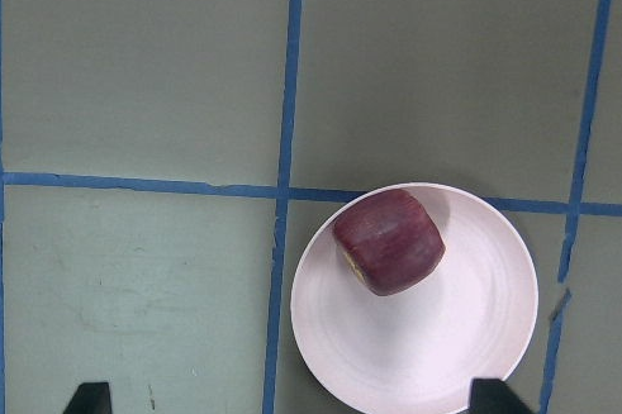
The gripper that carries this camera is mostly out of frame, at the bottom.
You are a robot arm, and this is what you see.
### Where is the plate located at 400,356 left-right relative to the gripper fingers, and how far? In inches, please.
For the fingers to line up with the plate located at 400,356, the hand should shift 4.4 in to the right.

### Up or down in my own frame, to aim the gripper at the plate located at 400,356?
In the end effector's frame, the vertical direction toward the plate located at 400,356 is down.

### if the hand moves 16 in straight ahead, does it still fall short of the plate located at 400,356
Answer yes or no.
No

